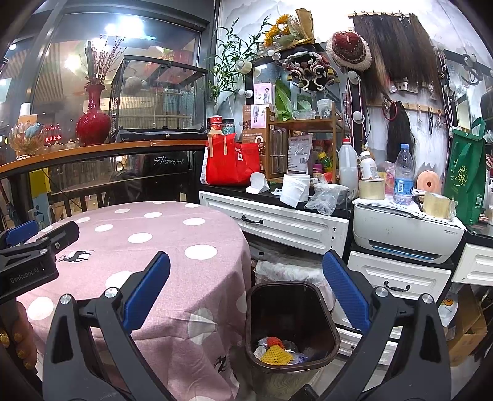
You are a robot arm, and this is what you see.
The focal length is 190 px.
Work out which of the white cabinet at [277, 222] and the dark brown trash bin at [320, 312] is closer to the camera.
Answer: the dark brown trash bin
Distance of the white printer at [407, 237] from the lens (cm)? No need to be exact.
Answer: roughly 41 cm
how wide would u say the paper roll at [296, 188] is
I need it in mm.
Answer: roughly 101 mm
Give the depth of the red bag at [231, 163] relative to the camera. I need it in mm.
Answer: roughly 909 mm
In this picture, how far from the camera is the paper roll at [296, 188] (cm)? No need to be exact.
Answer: roughly 66 cm
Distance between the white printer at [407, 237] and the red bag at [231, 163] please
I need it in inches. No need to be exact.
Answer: roughly 31 in
